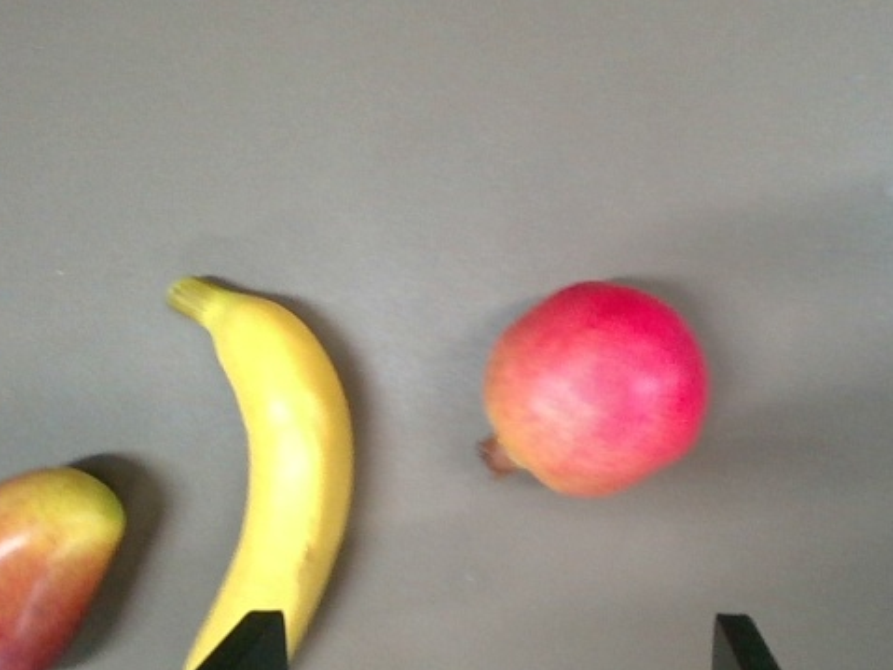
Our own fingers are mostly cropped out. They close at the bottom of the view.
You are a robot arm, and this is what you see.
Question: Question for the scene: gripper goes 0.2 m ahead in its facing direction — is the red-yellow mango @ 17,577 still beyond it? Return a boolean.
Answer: false

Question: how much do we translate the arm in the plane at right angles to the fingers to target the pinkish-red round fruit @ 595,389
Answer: 0.026 m to the right and 0.053 m up

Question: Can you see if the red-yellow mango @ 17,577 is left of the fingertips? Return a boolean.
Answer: true

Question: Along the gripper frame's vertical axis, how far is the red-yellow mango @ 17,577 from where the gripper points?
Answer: 0.025 m down

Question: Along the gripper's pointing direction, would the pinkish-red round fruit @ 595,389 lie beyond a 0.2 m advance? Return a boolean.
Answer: false

